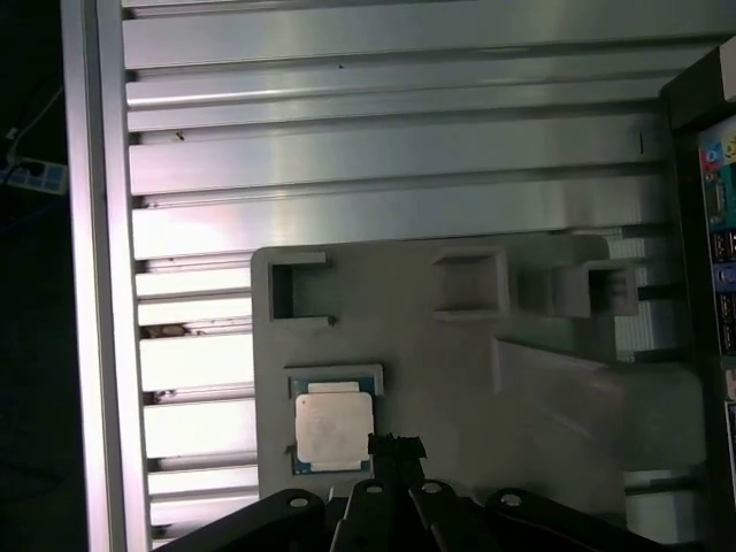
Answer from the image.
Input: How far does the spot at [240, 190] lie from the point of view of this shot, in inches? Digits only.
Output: 10.9
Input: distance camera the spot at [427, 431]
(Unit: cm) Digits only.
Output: 26.8
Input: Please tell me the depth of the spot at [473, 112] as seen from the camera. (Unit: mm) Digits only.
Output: 284
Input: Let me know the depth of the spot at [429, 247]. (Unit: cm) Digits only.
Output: 27.2
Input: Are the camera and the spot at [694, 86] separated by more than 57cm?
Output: nope
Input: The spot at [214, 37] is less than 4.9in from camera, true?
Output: nope
